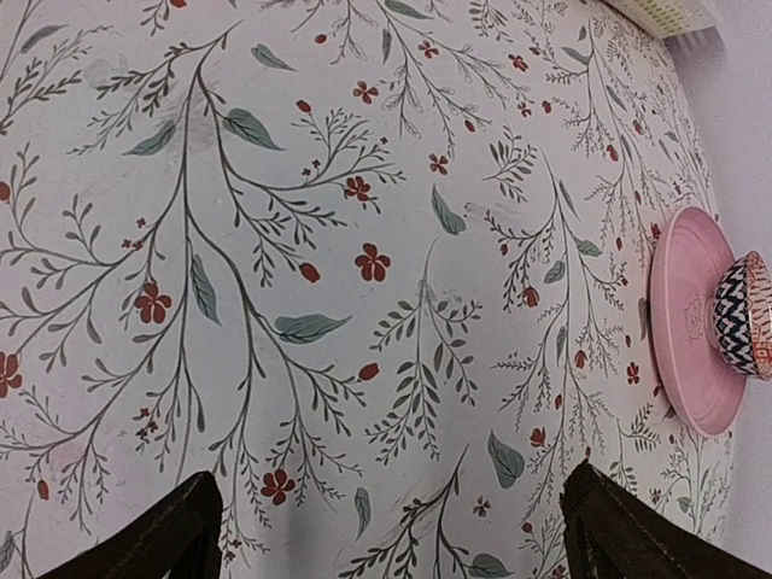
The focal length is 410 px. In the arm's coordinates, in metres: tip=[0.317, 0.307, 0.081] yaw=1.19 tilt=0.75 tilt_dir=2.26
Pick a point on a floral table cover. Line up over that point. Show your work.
Floral table cover: pixel (328, 244)
Spot straight below the gripper: (321, 448)
Gap right in the picture ≈ 0.004 m
Gap up in the picture ≈ 0.087 m
Picture right, in the arm's axes = (cos(yaw), sin(yaw)) = (cos(1.19), sin(1.19)) = (0.372, 0.928)
Picture up, in the arm's axes = (-sin(yaw), cos(yaw)) = (-0.928, 0.372)
Move = gap right · picture right + gap up · picture up = 0.004 · (0.372, 0.928) + 0.087 · (-0.928, 0.372) = (-0.079, 0.036) m
Goal = tip + move = (0.317, 0.307) + (-0.079, 0.036) = (0.238, 0.343) m
Distance to move = √((-0.079)² + 0.036²) = 0.087 m
Lined up before moving (within 0.02 m)? 0.087 ≥ 0.02, so no
